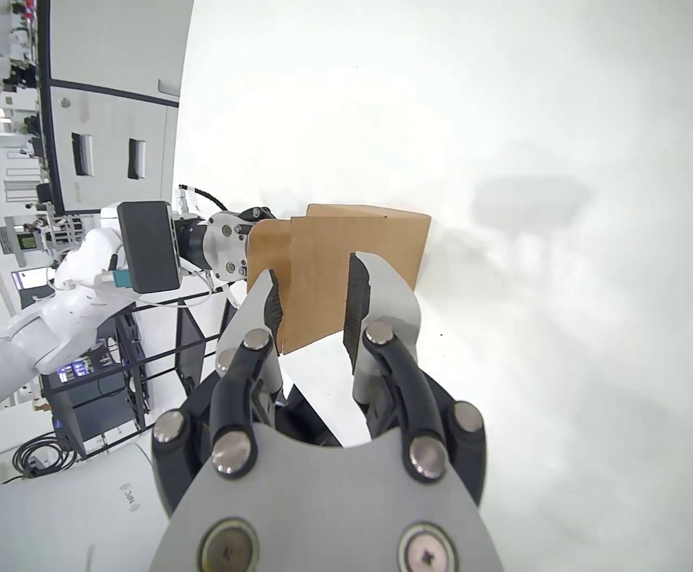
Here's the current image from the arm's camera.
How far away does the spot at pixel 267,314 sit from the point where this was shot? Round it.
That's 9 centimetres.
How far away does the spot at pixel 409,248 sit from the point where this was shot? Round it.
That's 22 centimetres.
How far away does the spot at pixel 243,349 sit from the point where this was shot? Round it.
That's 8 centimetres.
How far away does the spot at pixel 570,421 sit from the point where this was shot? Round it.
That's 19 centimetres.
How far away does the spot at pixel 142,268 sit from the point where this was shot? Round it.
That's 19 centimetres.
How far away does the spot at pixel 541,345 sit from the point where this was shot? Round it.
That's 19 centimetres.
